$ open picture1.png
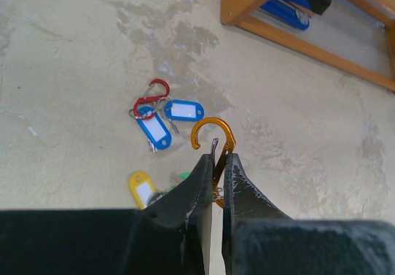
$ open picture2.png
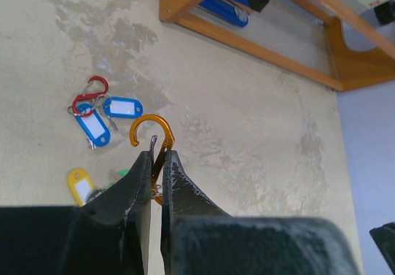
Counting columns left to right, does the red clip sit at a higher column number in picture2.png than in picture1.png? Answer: no
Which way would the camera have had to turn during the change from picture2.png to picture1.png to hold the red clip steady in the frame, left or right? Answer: right
